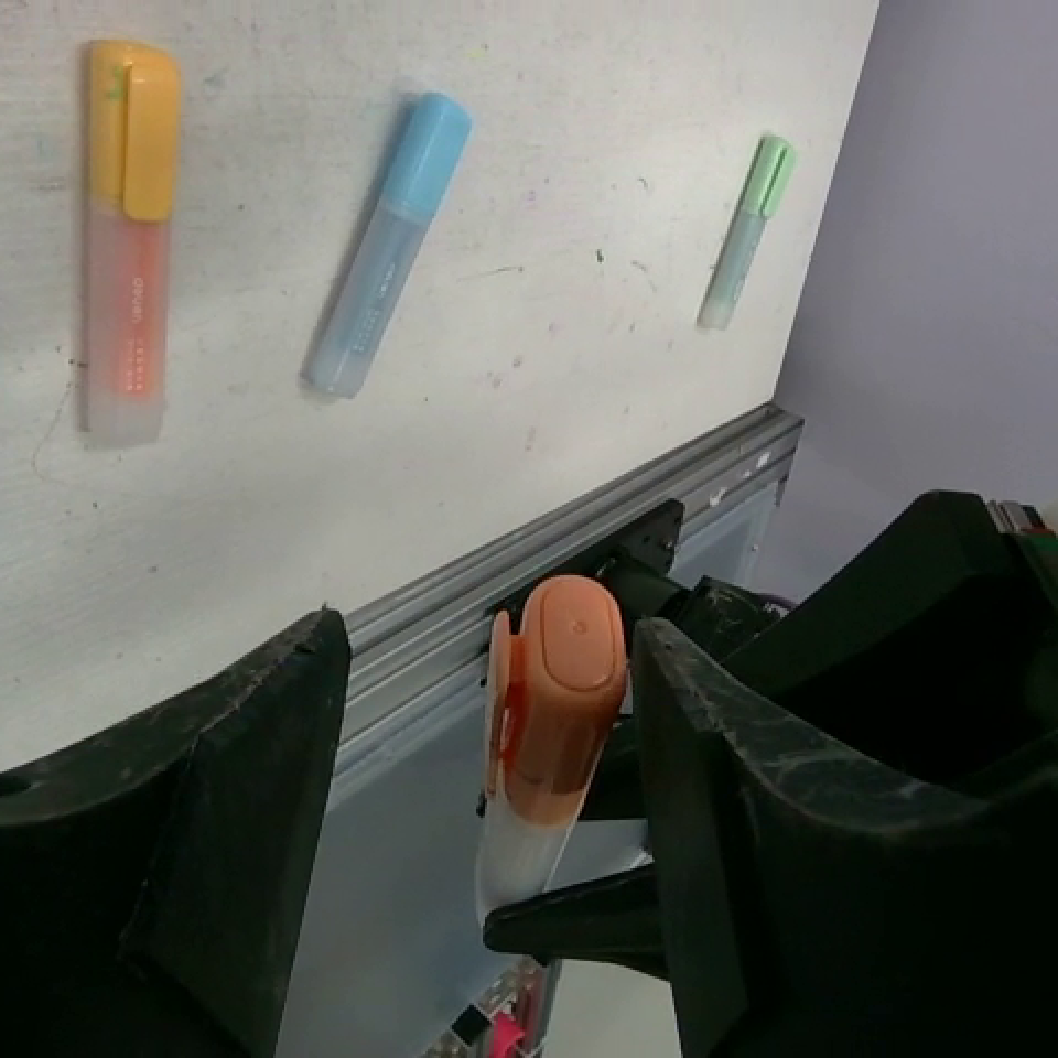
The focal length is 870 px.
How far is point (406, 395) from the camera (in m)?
0.39
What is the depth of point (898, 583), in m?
0.16
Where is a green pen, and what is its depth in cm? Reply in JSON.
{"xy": [776, 155], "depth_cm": 52.6}
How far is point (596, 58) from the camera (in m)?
0.39
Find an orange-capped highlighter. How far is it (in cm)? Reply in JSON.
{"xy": [556, 673], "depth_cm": 12.0}
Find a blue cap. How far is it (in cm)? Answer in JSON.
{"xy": [437, 126], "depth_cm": 31.6}
